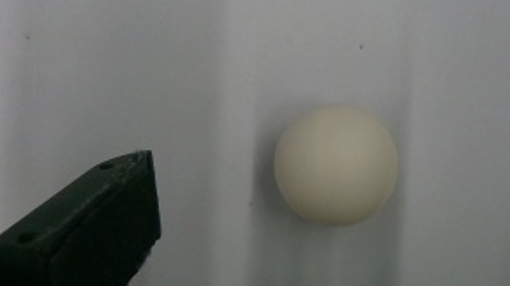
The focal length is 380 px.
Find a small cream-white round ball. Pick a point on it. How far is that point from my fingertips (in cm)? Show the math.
Where the fingertips would meet: pixel (341, 165), depth ~ 11.4 cm
Small cream-white round ball: pixel (336, 163), depth ~ 11.4 cm
Ahead = object depth - fingertip depth = 11.4 - 11.4 = 0.0 cm
Right of the fingertips ~ -0.2 cm
Down from the fingertips ~ 0.0 cm
Distance = sqrt(ahead**2 + right**2 + down**2) = sqrt(0.0**2 + (-0.2)**2 + 0.0**2) = 0.2 cm
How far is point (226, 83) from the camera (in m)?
0.149
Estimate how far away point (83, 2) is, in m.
0.148
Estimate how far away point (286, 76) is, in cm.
14.9
